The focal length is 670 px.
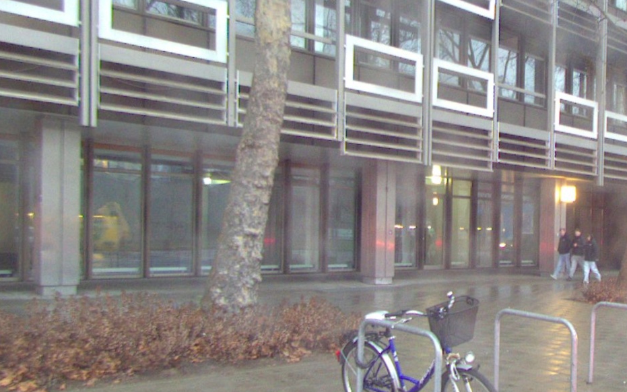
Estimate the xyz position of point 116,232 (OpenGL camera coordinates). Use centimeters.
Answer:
(-915, -174, -3378)

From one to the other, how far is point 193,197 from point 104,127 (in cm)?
341

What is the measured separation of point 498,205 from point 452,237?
1.98 meters

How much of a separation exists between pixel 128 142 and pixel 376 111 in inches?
227

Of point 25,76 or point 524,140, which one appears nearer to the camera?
point 25,76

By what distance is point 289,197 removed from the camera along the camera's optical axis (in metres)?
20.6

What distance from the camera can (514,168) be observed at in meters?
19.4

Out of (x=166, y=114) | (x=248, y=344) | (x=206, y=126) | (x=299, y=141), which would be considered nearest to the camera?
(x=248, y=344)

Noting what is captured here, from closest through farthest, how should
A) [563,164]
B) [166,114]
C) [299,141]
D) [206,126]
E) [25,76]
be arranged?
[25,76], [166,114], [206,126], [299,141], [563,164]

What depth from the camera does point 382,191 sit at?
55.4 feet

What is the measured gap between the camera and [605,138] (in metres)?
19.9

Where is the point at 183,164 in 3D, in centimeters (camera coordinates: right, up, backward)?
(-361, 83, -2017)

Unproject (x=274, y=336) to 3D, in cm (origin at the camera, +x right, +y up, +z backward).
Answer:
(-42, -148, -744)

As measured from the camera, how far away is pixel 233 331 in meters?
7.24

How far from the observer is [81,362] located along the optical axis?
6.75 metres

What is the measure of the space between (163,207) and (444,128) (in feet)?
51.4

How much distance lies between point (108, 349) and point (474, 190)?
1780 cm

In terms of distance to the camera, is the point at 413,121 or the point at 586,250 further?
the point at 586,250

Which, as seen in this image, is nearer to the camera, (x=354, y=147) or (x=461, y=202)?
(x=354, y=147)

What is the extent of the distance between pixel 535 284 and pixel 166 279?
30.7ft

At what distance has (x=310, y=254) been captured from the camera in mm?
19641

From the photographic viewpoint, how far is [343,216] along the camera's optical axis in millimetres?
23524

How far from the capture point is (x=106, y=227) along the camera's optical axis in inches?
1321
